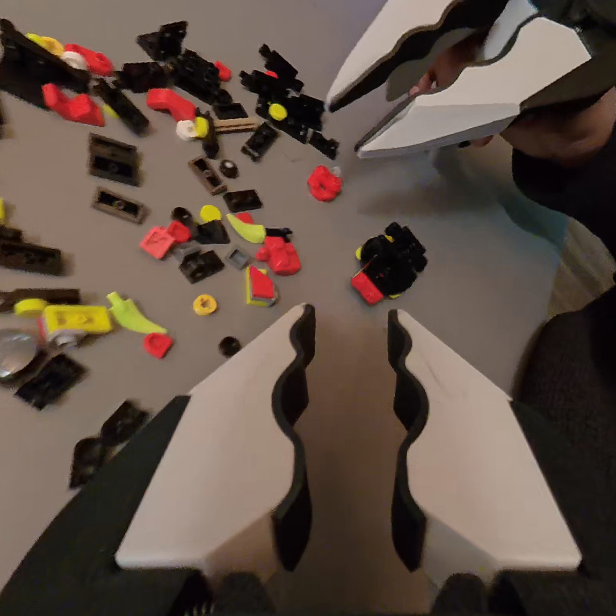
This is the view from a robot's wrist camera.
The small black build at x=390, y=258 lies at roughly 8.4 inches from the camera.
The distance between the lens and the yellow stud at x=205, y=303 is 6.8 inches.
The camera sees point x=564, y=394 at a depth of 9.3 inches.
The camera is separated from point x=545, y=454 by 2.9 inches.
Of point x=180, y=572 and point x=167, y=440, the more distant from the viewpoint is point x=167, y=440.
